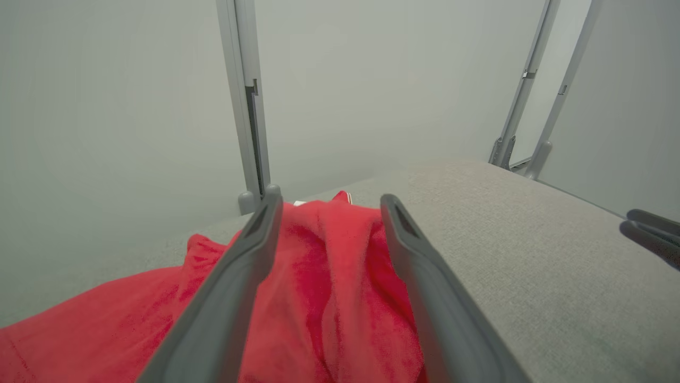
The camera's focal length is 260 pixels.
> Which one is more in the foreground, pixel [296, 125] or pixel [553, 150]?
pixel [296, 125]
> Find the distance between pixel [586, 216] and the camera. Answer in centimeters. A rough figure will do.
around 40 cm
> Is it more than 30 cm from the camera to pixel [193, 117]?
yes
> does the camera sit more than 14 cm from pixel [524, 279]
yes
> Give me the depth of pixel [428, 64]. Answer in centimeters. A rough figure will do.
around 73 cm
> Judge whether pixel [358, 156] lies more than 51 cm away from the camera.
yes
